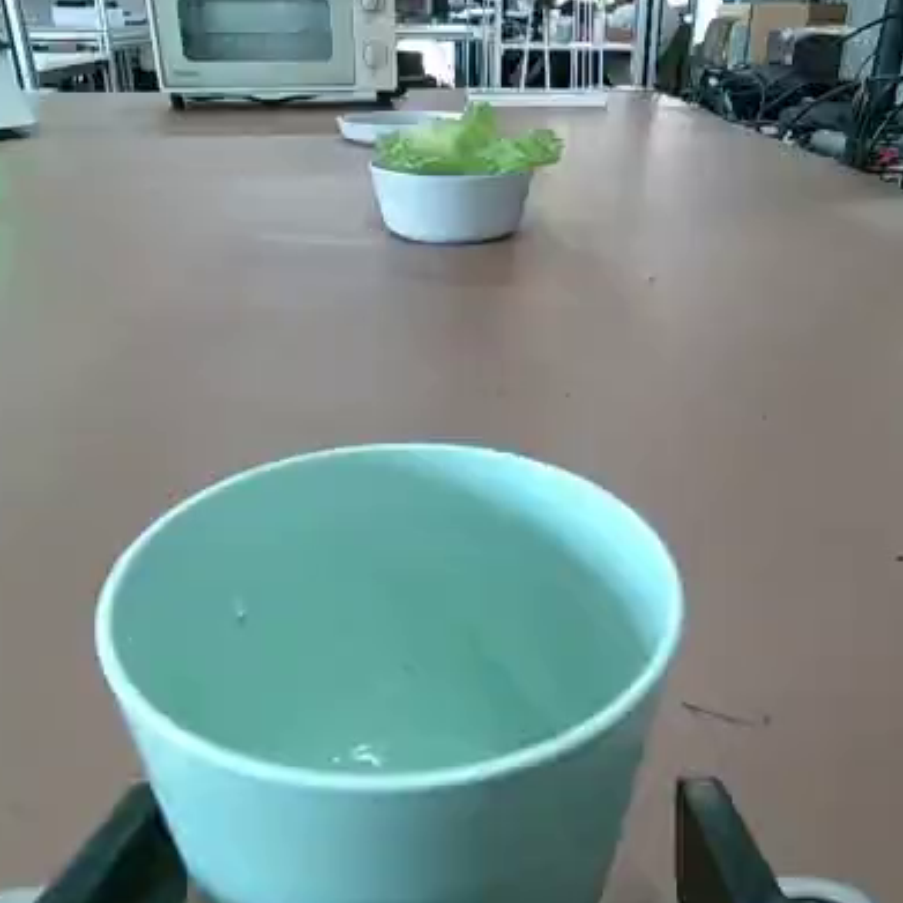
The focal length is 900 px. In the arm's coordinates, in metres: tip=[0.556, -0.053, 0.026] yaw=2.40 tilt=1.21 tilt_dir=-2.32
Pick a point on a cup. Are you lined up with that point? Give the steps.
Cup: at (391, 703)
Where the gripper would land if lowered vertically: (438, 899)
Error right in the picture ~ -0.009 m
Error up in the picture ~ 0.015 m
Picture right, in the arm's axes = (cos(yaw), sin(yaw)) = (cos(2.40), sin(2.40)) = (-0.737, 0.675)
Picture up, in the arm's axes = (-sin(yaw), cos(yaw)) = (-0.675, -0.737)
Move = error right * picture right + error up * picture up = -0.009 * (-0.737, 0.675) + 0.015 * (-0.675, -0.737) = (-0.003, -0.017) m
New position = tip + move = (0.556, -0.053) + (-0.003, -0.017) = (0.553, -0.070) m
Length of the move = sqrt((-0.003)**2 + (-0.017)**2) = 0.017 m
Lined up (within 0.02 m)? 0.017 < 0.02, so yes
